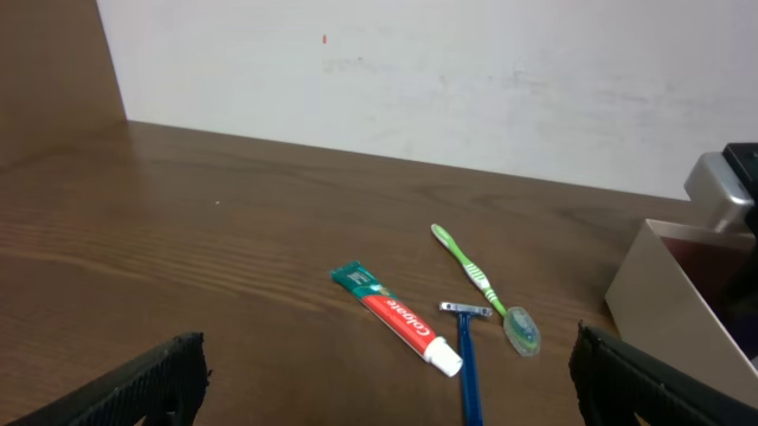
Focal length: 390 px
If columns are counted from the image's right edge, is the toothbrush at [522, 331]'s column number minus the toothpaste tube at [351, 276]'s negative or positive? negative
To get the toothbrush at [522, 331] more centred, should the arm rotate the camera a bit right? yes
